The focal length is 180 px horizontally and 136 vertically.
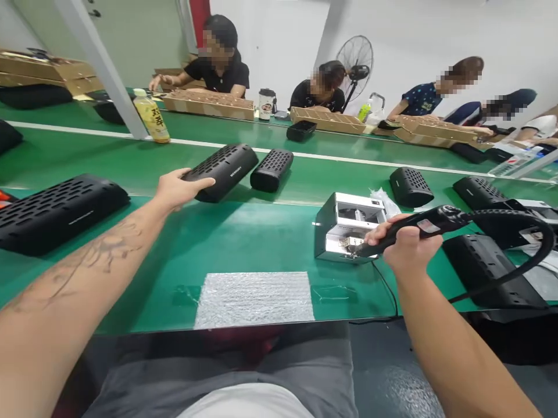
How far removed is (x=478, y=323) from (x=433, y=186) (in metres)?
1.274

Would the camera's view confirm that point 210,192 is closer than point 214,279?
No

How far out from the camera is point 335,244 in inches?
16.19

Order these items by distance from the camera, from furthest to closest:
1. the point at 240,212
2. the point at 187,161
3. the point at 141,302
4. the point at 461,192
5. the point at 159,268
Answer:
1. the point at 461,192
2. the point at 187,161
3. the point at 240,212
4. the point at 159,268
5. the point at 141,302

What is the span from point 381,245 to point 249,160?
424 mm

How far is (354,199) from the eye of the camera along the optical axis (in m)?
0.431

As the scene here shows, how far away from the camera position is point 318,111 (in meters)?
1.240

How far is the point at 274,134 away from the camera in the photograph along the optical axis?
118.7 cm

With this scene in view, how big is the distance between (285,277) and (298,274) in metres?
0.031

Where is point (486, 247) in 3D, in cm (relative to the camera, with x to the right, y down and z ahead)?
(55.8, 13.7, 45.5)

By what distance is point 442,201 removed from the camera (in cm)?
79.9

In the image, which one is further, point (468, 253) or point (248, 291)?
point (468, 253)

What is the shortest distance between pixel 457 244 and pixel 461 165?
51.57 inches

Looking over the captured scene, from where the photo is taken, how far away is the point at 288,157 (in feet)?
2.130

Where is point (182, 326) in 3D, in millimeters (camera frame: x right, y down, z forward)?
(-172, 281, 324)

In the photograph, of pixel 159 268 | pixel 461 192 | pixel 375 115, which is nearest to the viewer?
pixel 159 268

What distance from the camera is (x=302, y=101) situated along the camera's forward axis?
4.395 feet

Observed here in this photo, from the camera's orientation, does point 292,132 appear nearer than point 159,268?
No

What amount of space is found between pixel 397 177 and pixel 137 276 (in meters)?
0.943

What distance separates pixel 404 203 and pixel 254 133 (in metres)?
1.021

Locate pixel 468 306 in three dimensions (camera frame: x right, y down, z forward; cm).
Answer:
(48.8, 33.2, 43.1)

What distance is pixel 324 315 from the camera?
365 millimetres

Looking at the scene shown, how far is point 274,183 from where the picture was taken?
22.45 inches
